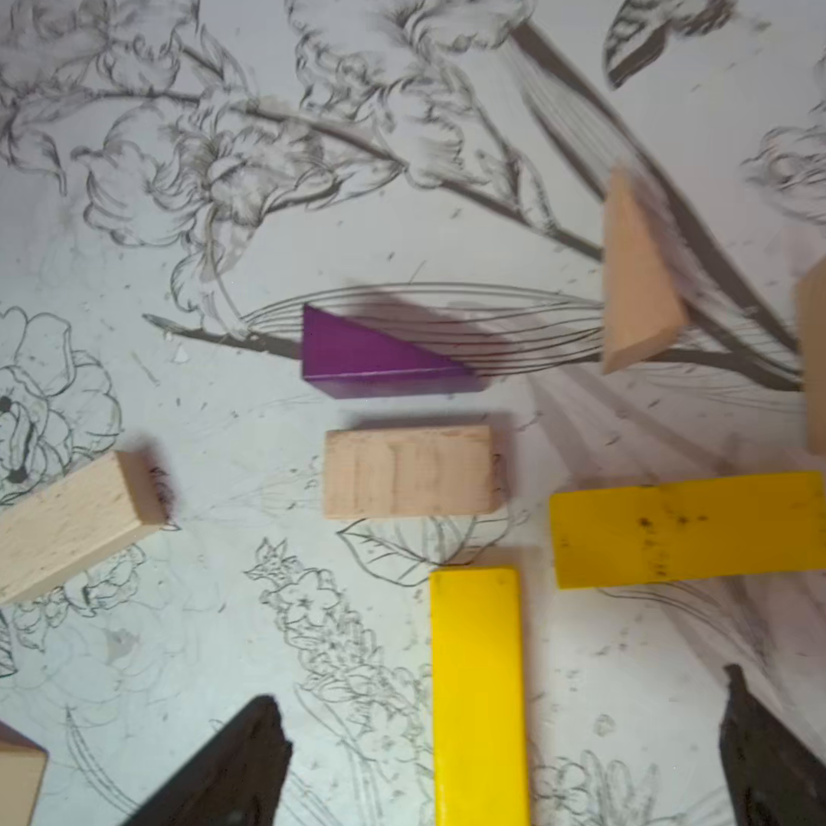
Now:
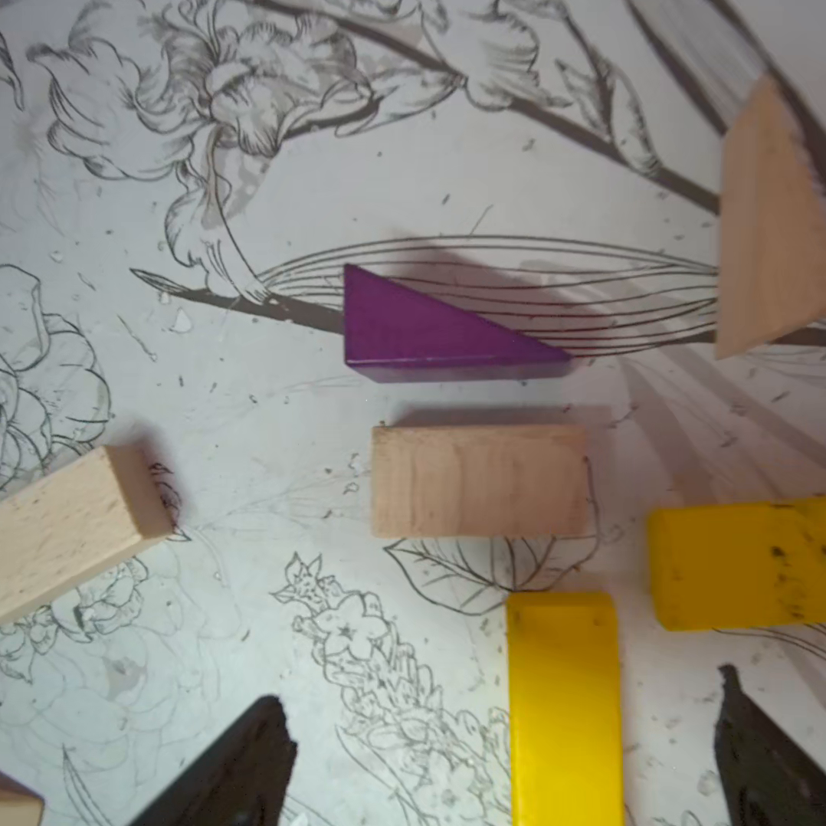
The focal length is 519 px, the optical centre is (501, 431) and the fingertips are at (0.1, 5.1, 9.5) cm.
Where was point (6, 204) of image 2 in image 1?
[48, 267]
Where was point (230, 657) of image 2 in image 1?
[208, 626]
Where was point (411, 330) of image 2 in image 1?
[354, 353]
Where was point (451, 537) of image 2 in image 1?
[388, 519]
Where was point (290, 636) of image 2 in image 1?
[259, 607]
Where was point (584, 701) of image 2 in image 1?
[492, 656]
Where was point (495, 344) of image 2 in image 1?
[423, 363]
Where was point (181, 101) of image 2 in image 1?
[188, 186]
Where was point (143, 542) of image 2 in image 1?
[142, 527]
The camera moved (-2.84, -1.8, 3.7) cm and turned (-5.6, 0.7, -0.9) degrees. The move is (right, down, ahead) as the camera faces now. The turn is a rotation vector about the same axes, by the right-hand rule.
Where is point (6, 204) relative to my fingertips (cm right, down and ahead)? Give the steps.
Same point in image 1: (48, 267)
Lens distortion: small, but non-square pixels can throw off triangulation
Estimated depth ≈ 17.2 cm
Right of the camera ≈ -16.5 cm
Down from the camera ≈ -7.1 cm
Offset = (right, down, depth) − fingertips = (-16.5, -7.1, 17.2) − (0.1, 5.1, 9.5) = (-16.6, -12.2, 7.7) cm
Is that point where the fingertips would close? no
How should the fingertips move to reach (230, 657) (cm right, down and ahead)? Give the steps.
Same point in image 1: (208, 626)
Lens distortion: small
Without the rotation = (208, 626) rotated by (5.6, -0.7, 0.9) degrees = (206, 567)
Shift in y = 567 − 657 = -90 px
Pixels from centre = 567 − 431 = 136 px
Depth = (focal length × move down − pixels from centre × move ahead) ÷ shift = (519 × (-1.8) − 136 × 3.7) ÷ (-90) = (-934.2 − 503.2) ÷ (-90) = -1437.4 ÷ (-90) = 16.0 cm
Right of the camera ≈ -8.4 cm
Down from the camera ≈ 6.5 cm
Offset = (right, down, depth) − fingertips = (-8.4, 6.5, 16.0) − (0.1, 5.1, 9.5) = (-8.5, 1.4, 6.5) cm
Is that point where the fingertips would close? no
